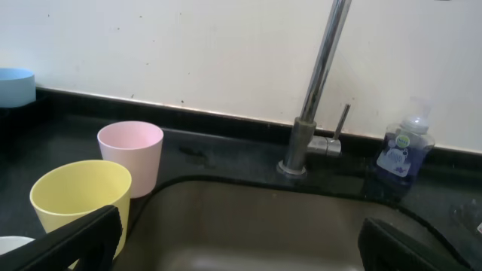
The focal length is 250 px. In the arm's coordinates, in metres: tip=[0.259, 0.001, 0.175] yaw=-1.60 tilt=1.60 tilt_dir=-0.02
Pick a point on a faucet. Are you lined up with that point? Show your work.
Faucet: pixel (320, 83)
Spot straight below the gripper: below the picture
Gap right in the picture: about 0.115 m
Gap up in the picture: about 0.297 m
Picture right, in the arm's axes = (cos(yaw), sin(yaw)) = (cos(-1.60), sin(-1.60)) = (-0.029, -1.000)
Picture up, in the arm's axes = (-sin(yaw), cos(yaw)) = (1.000, -0.029)
Move = gap right * picture right + gap up * picture up = 0.115 * (-0.029, -1.000) + 0.297 * (1.000, -0.029) = (0.294, -0.124) m
Target = tip + move = (0.259, 0.001) + (0.294, -0.124) = (0.553, -0.123) m
Length of the move = sqrt(0.294^2 + (-0.124)^2) = 0.319 m
Lined up (within 0.02 m)? 0.319 >= 0.02, so no
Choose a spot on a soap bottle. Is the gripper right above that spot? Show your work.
Soap bottle: pixel (405, 147)
Spot straight below the gripper: below the picture
Gap right in the picture: about 0.298 m
Gap up in the picture: about 0.313 m
Picture right, in the arm's axes = (cos(yaw), sin(yaw)) = (cos(-1.60), sin(-1.60)) = (-0.029, -1.000)
Picture up, in the arm's axes = (-sin(yaw), cos(yaw)) = (1.000, -0.029)
Move = gap right * picture right + gap up * picture up = 0.298 * (-0.029, -1.000) + 0.313 * (1.000, -0.029) = (0.304, -0.307) m
Target = tip + move = (0.259, 0.001) + (0.304, -0.307) = (0.563, -0.306) m
Length of the move = sqrt(0.304^2 + (-0.307)^2) = 0.432 m
Lined up (within 0.02 m)? 0.432 >= 0.02, so no
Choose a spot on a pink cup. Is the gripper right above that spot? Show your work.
Pink cup: pixel (132, 153)
Spot straight below the gripper: below the picture
Gap right in the picture: about -0.117 m
Gap up in the picture: about 0.169 m
Picture right, in the arm's axes = (cos(yaw), sin(yaw)) = (cos(-1.60), sin(-1.60)) = (-0.029, -1.000)
Picture up, in the arm's axes = (-sin(yaw), cos(yaw)) = (1.000, -0.029)
Move = gap right * picture right + gap up * picture up = -0.117 * (-0.029, -1.000) + 0.169 * (1.000, -0.029) = (0.172, 0.112) m
Target = tip + move = (0.259, 0.001) + (0.172, 0.112) = (0.431, 0.113) m
Length of the move = sqrt(0.172^2 + 0.112^2) = 0.205 m
Lined up (within 0.02 m)? 0.205 >= 0.02, so no
